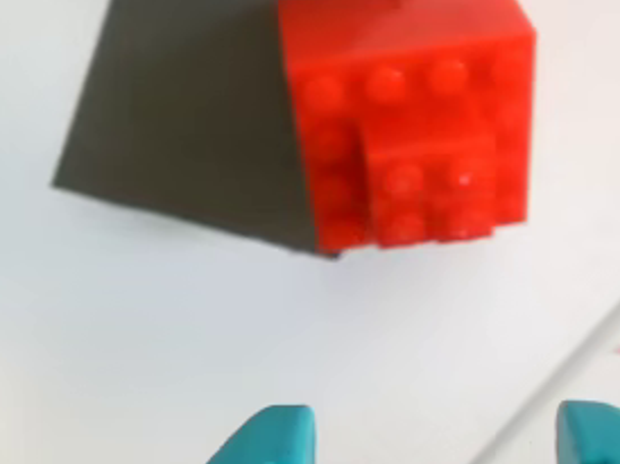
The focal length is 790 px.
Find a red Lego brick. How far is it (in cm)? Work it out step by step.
Position in the image: (408, 73)
Opposite edges: (298, 126), (529, 98)
Span in pixels = sqrt((529 - 298)^2 + (126 - 98)^2) = 233 px
True span: about 2.8 cm
Depth = focal length * true span / span in pixels = 790 * 2.8 / 233 = 9.5 cm
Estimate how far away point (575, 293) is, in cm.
14.8
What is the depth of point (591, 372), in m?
0.163
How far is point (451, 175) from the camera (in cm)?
8.9
